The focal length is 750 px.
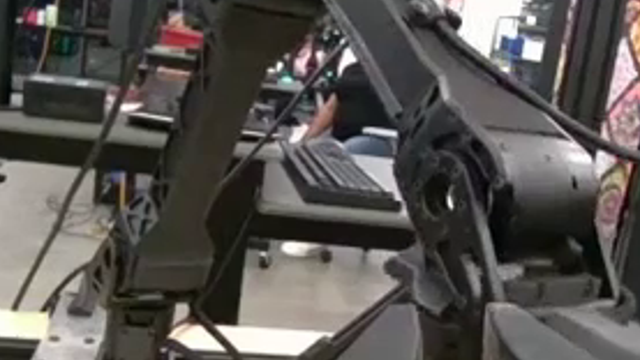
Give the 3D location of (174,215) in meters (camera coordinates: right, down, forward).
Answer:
(-0.112, 0.028, 0.592)

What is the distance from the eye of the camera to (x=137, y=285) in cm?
61.8

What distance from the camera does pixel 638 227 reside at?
11.229ft

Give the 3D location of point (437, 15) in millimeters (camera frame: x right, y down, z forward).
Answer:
(58, -80, 363)

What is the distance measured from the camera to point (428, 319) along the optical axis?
1.014ft

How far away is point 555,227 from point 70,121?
0.918 m

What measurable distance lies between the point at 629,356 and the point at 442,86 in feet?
0.432

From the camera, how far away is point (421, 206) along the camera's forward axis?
0.307 m

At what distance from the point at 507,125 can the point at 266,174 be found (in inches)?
38.13

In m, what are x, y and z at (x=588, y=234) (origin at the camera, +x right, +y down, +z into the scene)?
(0.114, 0.023, 0.309)

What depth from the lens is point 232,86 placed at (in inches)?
20.65

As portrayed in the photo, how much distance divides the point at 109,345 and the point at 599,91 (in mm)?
477

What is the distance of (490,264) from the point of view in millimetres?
274

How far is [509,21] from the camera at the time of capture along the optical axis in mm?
4991

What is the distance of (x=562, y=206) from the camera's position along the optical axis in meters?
0.296

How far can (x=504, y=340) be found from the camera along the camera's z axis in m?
0.090

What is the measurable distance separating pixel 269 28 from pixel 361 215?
2.188ft
